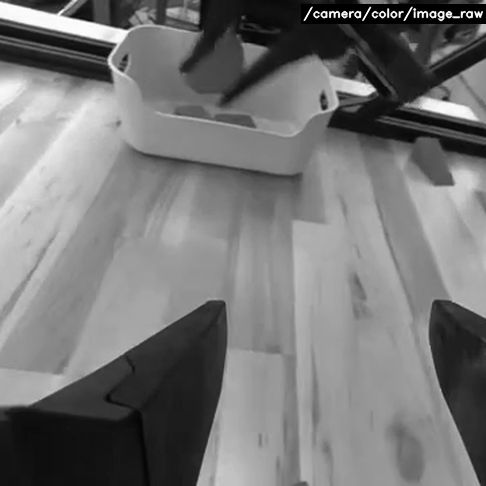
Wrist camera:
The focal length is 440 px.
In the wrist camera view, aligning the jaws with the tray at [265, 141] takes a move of 4cm to the left and 1cm up.
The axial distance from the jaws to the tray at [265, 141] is 31cm.
